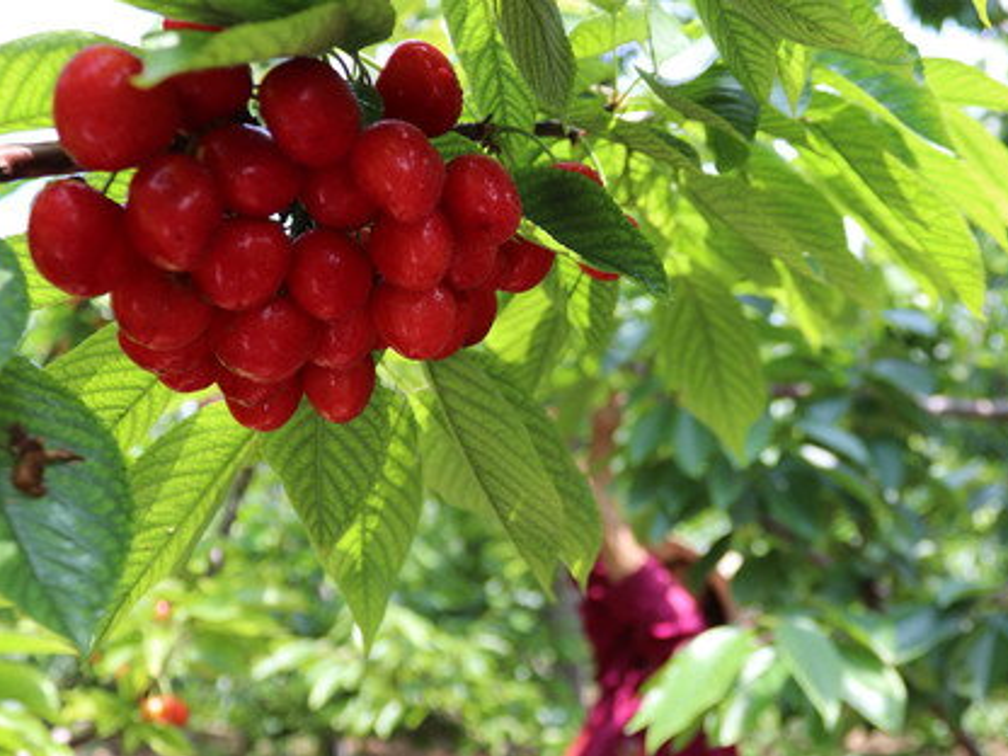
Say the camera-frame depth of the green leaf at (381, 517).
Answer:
30.9 centimeters
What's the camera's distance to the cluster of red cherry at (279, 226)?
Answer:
23.9 centimeters
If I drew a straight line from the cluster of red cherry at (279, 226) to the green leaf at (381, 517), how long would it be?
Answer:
9.3 centimeters
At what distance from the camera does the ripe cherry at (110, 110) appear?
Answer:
21.7 centimeters
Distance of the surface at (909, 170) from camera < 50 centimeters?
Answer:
yes
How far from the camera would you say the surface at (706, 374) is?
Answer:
41.3 centimeters
